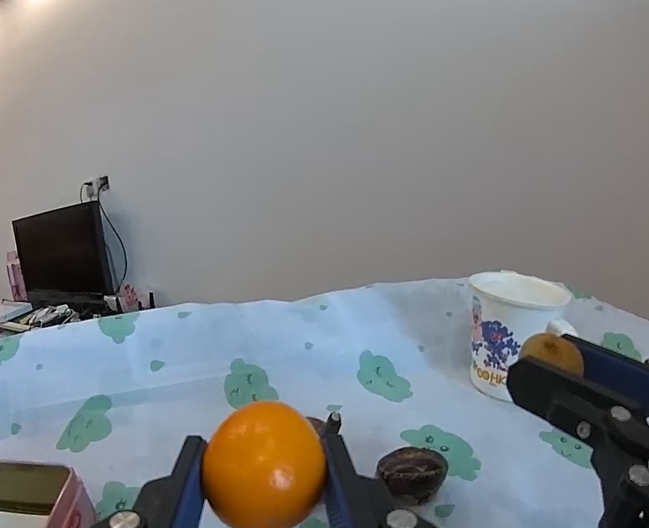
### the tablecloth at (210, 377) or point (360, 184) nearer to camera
tablecloth at (210, 377)

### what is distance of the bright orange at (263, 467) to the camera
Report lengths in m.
0.086

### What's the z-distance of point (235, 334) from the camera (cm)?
35.3

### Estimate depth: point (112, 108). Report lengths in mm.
1504

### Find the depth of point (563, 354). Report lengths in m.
0.122

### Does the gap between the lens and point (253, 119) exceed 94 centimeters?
yes

